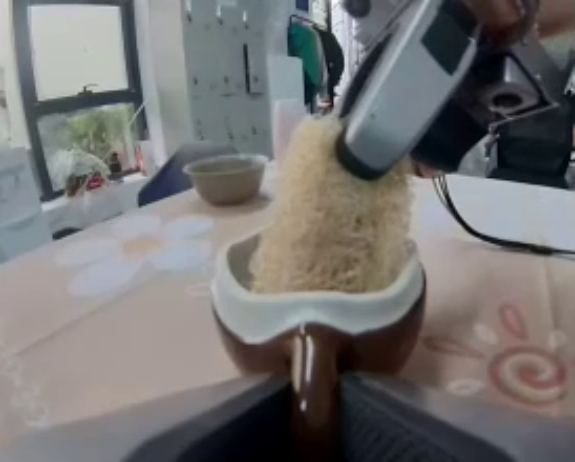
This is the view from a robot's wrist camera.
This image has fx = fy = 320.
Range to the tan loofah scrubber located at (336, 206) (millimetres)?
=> about 110 millimetres
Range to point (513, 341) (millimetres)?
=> about 155 millimetres
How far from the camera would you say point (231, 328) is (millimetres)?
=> about 130 millimetres
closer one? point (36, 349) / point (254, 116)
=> point (36, 349)
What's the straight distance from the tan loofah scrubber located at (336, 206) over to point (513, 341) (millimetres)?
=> about 144 millimetres
